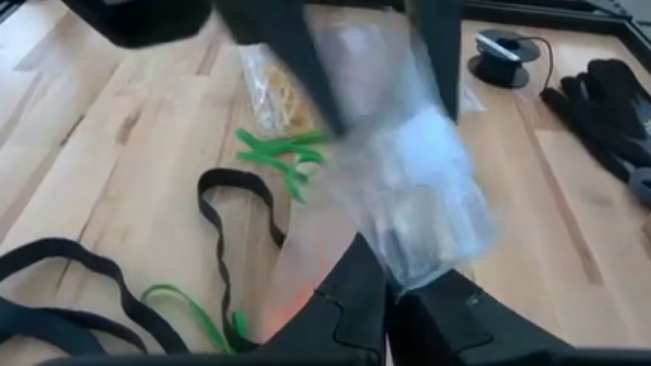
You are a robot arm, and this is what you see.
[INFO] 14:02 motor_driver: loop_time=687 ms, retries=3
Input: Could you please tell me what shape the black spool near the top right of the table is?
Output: It is round, with flat circular ends.
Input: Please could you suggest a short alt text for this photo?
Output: Gripper and plastic bags above a wooden table
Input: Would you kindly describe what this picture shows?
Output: A dark gripper is above a wooden table with blurry clear plastic bags, black and green straps, a black spool and dark gloves.
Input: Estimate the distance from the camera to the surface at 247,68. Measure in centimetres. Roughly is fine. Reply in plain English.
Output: The depth is 48 centimetres.
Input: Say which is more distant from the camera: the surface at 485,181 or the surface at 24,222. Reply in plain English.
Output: Probably the surface at 485,181.
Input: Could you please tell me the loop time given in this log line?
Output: 687 ms
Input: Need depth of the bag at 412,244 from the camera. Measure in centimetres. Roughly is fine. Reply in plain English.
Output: Roughly 9 centimetres from the viewpoint.
